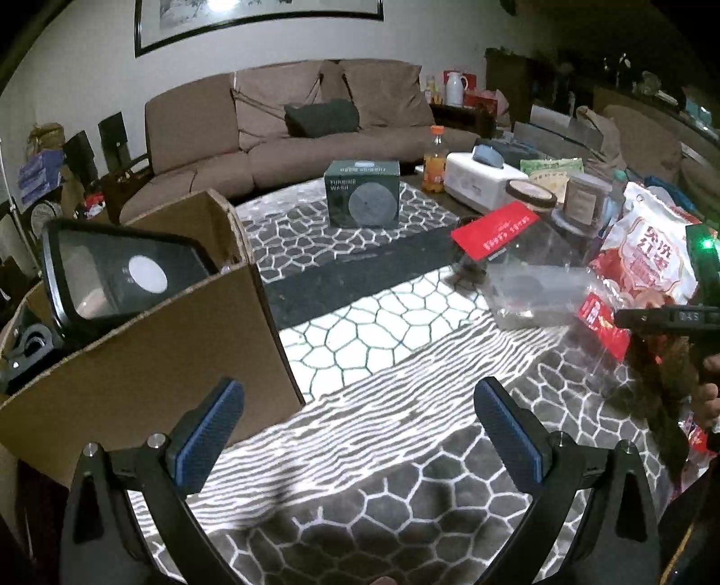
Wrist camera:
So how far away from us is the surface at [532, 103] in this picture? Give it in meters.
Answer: 1.634 metres.
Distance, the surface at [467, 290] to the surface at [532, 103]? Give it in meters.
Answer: 2.588 metres.
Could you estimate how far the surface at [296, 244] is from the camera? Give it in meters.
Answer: 0.423 metres.
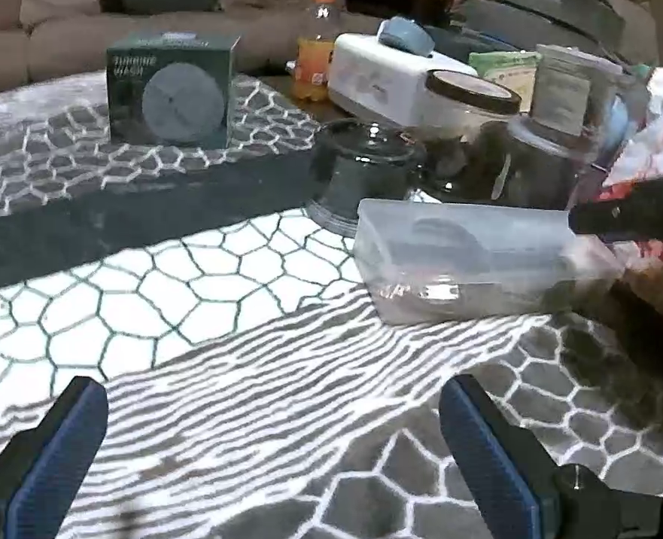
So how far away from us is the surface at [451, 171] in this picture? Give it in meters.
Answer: 0.433 metres.
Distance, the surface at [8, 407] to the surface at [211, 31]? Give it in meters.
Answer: 1.145 metres.
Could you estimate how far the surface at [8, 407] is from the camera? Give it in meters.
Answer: 0.167 metres.
